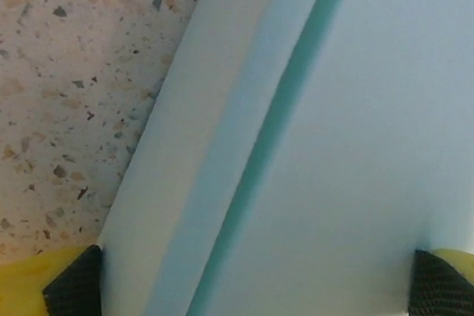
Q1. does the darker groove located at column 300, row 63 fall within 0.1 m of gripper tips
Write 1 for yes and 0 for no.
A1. 1

